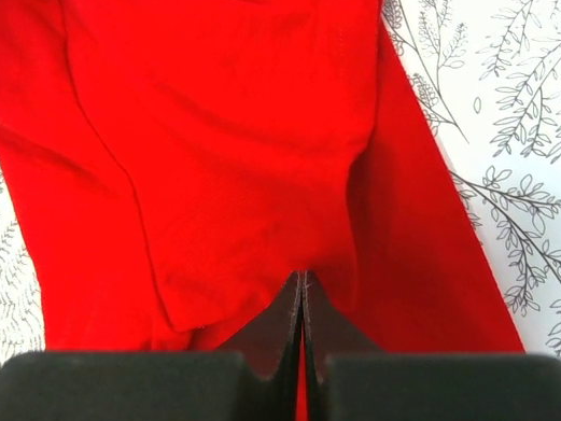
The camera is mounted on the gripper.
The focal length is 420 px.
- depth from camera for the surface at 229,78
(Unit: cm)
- The surface at 229,78 sits 18.1 cm from the camera.
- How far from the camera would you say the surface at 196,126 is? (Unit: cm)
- From where the picture was taken, the surface at 196,126 is about 18.3 cm away.
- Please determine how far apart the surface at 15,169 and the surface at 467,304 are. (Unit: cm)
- The real-world distance between the surface at 15,169 and the surface at 467,304 is approximately 23.1 cm.
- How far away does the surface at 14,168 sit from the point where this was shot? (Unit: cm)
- The z-distance from the camera to the surface at 14,168 is 23.3 cm.
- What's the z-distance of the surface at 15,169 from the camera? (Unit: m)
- The distance between the lens and the surface at 15,169 is 0.233 m.
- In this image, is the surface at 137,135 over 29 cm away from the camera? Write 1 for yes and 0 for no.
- 0
